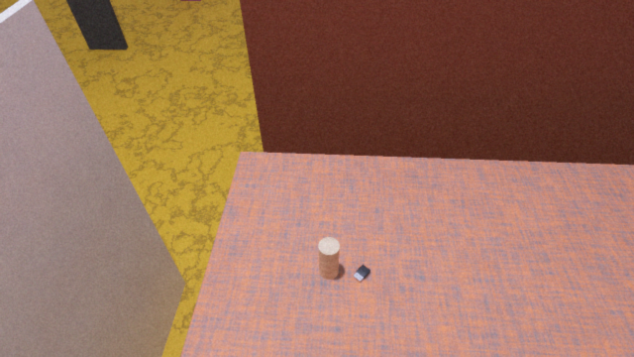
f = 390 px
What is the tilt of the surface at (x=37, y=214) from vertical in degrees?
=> Approximately 0°.
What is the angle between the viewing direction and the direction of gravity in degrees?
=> Approximately 43°.
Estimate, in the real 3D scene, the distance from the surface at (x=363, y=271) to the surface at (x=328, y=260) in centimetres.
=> Approximately 8 cm.
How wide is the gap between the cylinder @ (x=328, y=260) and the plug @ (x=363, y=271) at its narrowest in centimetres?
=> Approximately 3 cm.
